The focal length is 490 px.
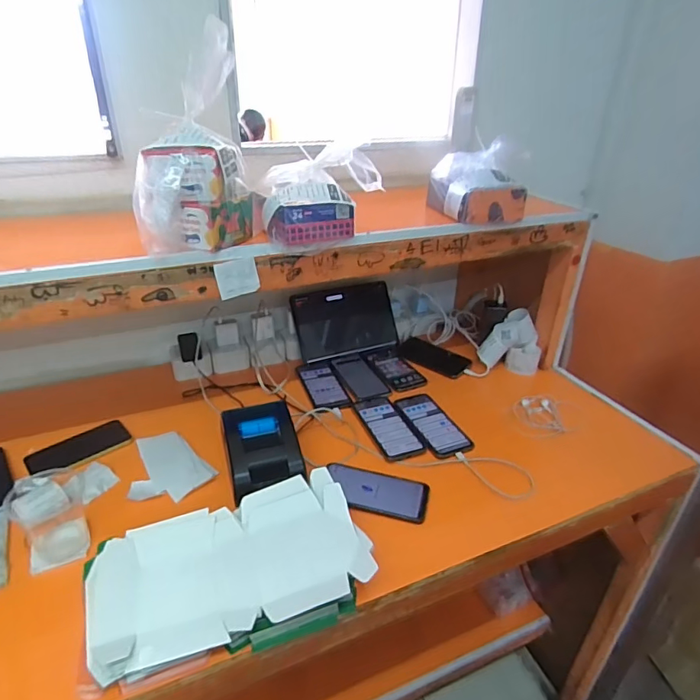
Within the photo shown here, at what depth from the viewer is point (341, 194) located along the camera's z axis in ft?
2.355

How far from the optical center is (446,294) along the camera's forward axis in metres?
1.335

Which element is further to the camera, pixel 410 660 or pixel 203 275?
pixel 410 660

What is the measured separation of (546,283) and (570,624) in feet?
2.878

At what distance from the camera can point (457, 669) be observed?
1.224 metres

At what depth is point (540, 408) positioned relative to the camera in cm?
95.9

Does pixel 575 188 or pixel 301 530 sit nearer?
pixel 301 530

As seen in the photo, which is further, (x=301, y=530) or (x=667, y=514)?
(x=667, y=514)

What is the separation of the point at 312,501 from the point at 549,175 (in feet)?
4.045

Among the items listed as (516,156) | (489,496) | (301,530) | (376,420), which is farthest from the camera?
(516,156)

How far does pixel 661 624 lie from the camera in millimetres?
1135

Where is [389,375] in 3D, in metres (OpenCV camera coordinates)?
(0.085, 0.056, 1.041)

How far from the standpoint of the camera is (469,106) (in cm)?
103.4

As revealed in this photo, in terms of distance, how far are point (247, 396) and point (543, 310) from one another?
0.651 meters

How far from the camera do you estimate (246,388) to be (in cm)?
95.6

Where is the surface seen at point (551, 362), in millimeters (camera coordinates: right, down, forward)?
(446, 27, 1082)

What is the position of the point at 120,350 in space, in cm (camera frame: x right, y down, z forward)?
(-49.8, 0.2, 105.3)

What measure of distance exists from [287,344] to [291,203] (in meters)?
0.447

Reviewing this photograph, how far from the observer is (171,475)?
76.8 cm

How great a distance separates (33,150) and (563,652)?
164.8 cm

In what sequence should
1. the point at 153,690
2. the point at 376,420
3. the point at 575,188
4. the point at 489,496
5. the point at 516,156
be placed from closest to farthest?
the point at 153,690 → the point at 489,496 → the point at 376,420 → the point at 575,188 → the point at 516,156

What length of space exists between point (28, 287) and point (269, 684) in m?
1.015

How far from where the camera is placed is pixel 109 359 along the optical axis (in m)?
1.051
